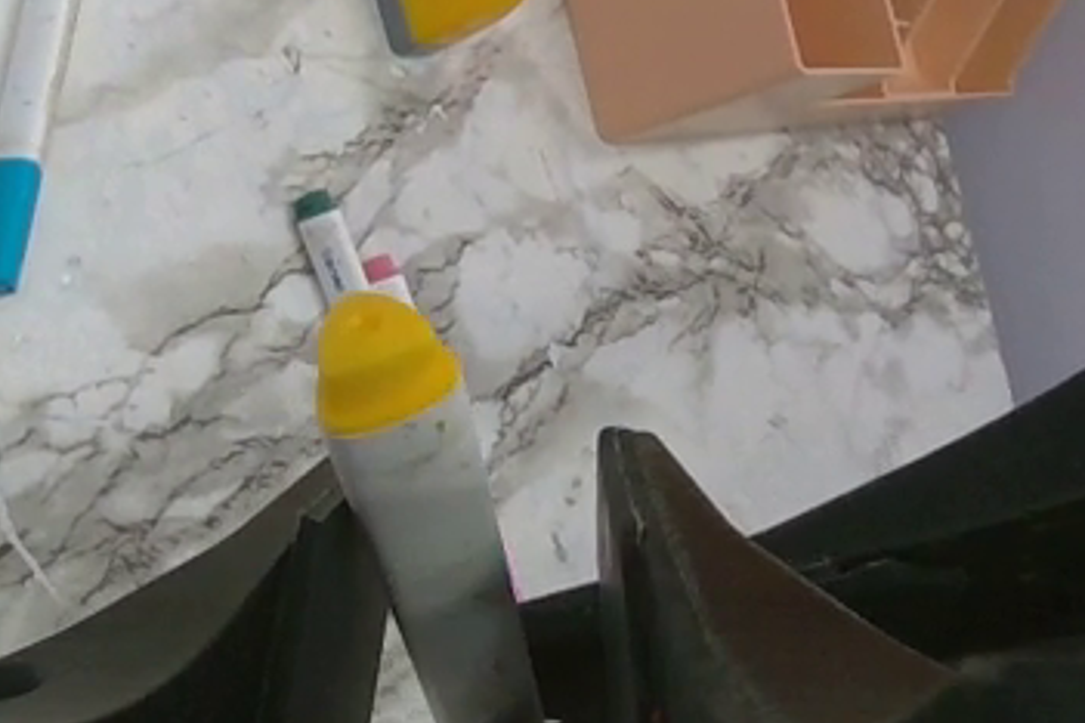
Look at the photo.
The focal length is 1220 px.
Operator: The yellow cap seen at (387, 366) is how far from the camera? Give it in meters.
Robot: 0.103
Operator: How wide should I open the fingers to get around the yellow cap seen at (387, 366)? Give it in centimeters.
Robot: 1.2
